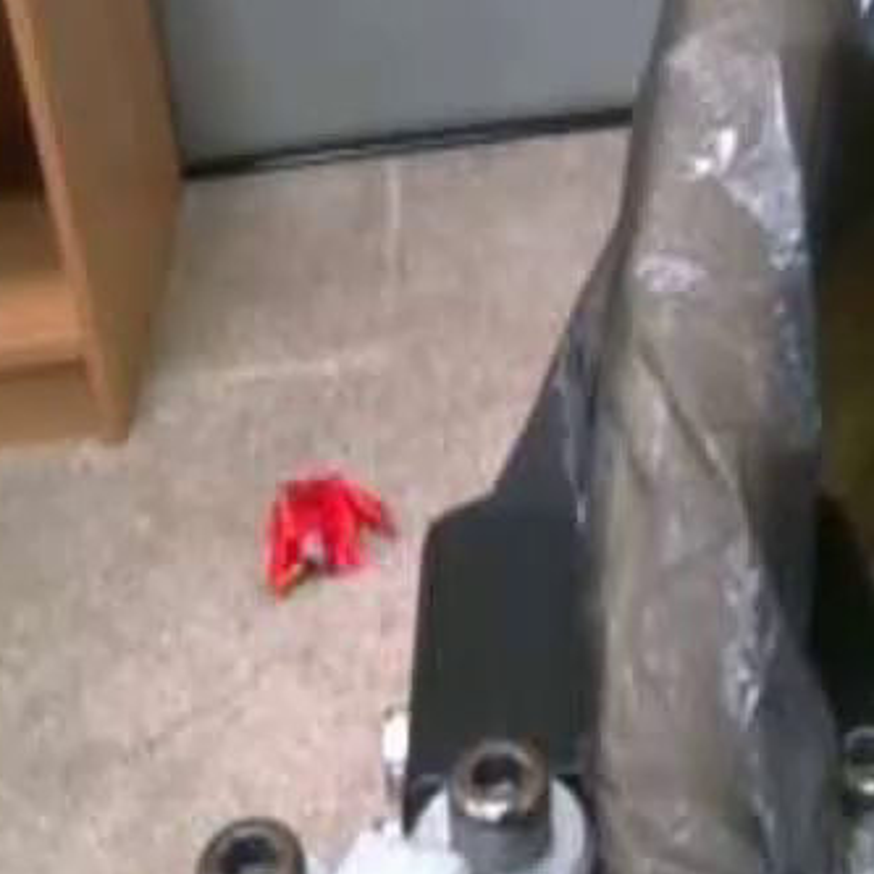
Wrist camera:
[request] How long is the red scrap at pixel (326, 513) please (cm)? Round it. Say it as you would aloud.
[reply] eight centimetres
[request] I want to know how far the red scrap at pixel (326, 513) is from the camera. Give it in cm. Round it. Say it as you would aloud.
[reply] eighty-six centimetres
